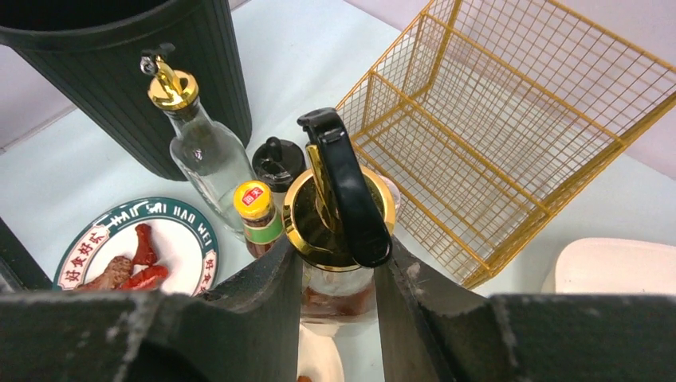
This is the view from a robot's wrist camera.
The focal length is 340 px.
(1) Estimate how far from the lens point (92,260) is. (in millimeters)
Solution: 442mm
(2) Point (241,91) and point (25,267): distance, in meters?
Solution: 0.368m
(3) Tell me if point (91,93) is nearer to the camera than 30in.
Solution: yes
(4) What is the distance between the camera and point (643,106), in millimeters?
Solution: 495mm
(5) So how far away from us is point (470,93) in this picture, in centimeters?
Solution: 59.7cm
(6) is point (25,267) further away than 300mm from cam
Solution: yes
